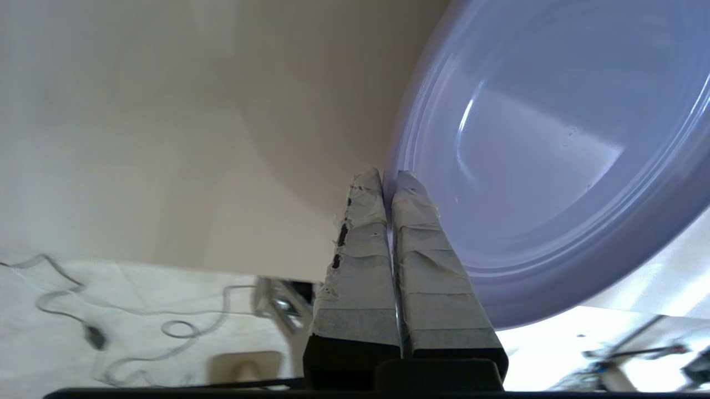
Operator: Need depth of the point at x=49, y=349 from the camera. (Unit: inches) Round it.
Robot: 58in
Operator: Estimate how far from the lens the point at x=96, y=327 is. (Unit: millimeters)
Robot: 1455mm
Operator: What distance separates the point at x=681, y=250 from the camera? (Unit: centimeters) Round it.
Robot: 33cm
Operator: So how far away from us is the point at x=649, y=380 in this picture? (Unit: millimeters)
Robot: 3555mm
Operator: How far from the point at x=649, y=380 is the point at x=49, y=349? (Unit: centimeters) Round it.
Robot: 482cm
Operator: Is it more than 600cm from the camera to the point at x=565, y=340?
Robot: no
